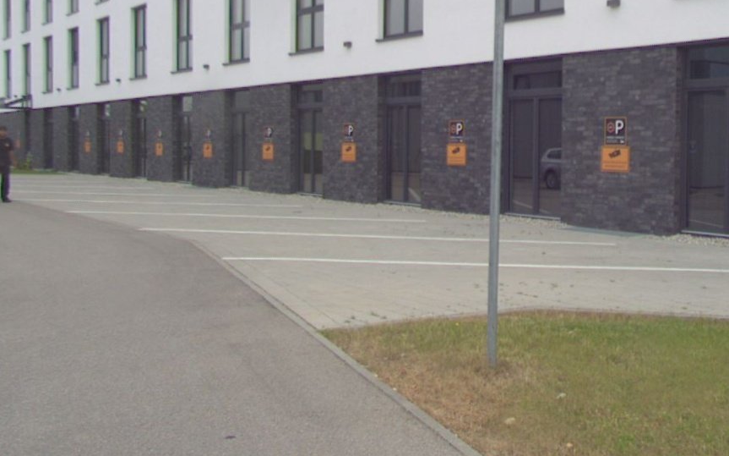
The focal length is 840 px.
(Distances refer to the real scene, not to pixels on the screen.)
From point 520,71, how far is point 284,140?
29.0 feet

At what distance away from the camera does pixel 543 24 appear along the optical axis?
14.4m

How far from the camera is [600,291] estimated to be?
27.0ft

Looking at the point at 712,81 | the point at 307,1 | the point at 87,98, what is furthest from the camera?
the point at 87,98

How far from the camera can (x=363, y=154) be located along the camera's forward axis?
19.5 meters

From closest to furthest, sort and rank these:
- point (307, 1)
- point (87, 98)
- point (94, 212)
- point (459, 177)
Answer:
point (459, 177)
point (94, 212)
point (307, 1)
point (87, 98)

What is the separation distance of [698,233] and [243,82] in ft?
51.1

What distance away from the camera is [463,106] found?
1640 cm

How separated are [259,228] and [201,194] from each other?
1208cm

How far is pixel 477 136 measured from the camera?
634 inches

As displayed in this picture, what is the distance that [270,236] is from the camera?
556 inches

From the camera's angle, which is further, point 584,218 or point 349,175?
point 349,175

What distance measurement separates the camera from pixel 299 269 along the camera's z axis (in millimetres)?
10340

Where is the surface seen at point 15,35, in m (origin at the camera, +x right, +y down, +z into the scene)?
(-17.91, -9.78, 46.80)

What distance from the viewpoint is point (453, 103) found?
16669 millimetres

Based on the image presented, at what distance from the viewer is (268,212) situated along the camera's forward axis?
19.1 meters

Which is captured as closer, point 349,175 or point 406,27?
point 406,27

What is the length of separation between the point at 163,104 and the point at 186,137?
1921 millimetres

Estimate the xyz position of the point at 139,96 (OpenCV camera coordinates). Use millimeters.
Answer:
(-7951, -4650, 31771)

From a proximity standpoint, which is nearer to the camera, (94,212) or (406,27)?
(406,27)

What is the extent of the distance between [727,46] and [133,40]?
2549 cm

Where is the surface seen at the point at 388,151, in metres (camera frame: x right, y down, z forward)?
(0.58, -1.68, 19.27)

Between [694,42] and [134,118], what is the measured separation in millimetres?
24857
